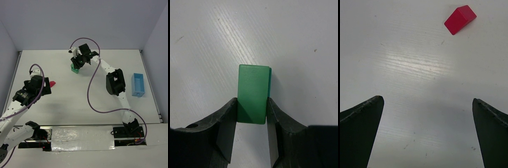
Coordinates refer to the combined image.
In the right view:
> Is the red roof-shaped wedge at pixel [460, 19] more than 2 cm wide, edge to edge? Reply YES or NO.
YES.
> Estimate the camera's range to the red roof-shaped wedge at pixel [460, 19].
28.8 cm.
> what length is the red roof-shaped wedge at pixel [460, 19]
5.7 cm.
